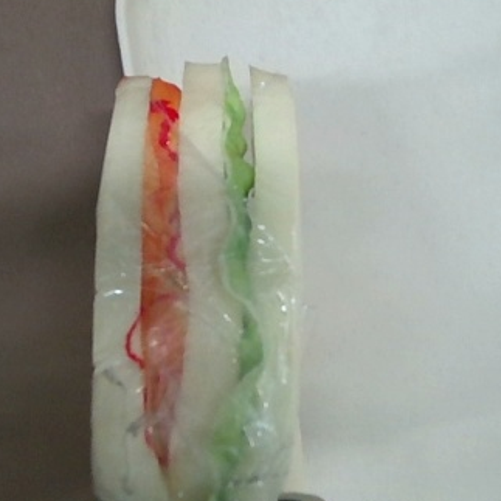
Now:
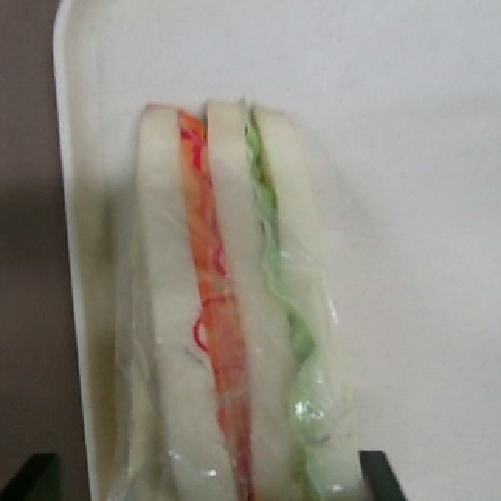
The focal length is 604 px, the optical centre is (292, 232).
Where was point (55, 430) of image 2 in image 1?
hidden
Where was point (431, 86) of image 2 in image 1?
[457, 26]
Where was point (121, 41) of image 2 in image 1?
[173, 10]
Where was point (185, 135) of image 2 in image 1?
moved
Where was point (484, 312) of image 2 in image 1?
out of view
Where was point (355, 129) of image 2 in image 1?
[390, 73]
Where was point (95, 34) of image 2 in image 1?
[150, 6]
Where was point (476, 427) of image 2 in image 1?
out of view
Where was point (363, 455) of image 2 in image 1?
on the gripper
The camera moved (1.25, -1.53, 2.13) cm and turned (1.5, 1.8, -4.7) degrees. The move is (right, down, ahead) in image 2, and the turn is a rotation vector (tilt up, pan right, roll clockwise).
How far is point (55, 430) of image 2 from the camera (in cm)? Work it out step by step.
In image 1: hidden, so can't triangulate
Depth by eye ≈ 21.7 cm
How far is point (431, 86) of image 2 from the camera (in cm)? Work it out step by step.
In image 1: (457, 26)
Lens distortion: small
Without the rotation = (457, 26) rotated by (-1.5, -1.8, 4.7) degrees = (451, 58)
Parallax in y = 58 - 86 = -28 px
Pixels from centre = 58 - 232 = -174 px
Depth = (focal length * move down - pixels from centre * move ahead) / parallax = (604 * (-1.53) - (-174) * 2.13) / (-28) = (-924.12 - (-370.62)) / (-28) = -553.5 / (-28) = 19.8 cm
